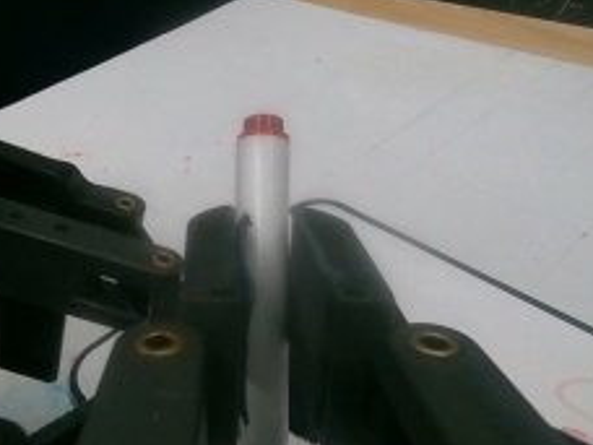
- direct distance the white marker @ (261, 188)–the spot at pixel (331, 271) (m): 0.020
- distance the spot at pixel (292, 381) to the spot at pixel (568, 230) (m): 0.218
- the white marker @ (261, 188) depth from viewpoint (m): 0.093
- the spot at pixel (292, 381) depth from viewpoint (m): 0.100
- the spot at pixel (435, 183) or the spot at pixel (42, 441) farther away: spot at pixel (435, 183)
- distance camera to the spot at pixel (560, 355) (m): 0.221
